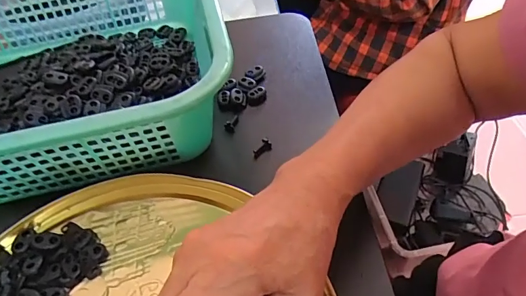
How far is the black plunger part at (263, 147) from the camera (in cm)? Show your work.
Endpoints: (253, 155), (271, 143)
Actual size ≈ 2.1 cm
Size in the image = √((271 − 253)² + (155 − 143)²) = 22 px
Focal length ≈ 410 px
Distance = focal length × actual size / size in the image = 410 × 2.1 / 22 = 39.1 cm
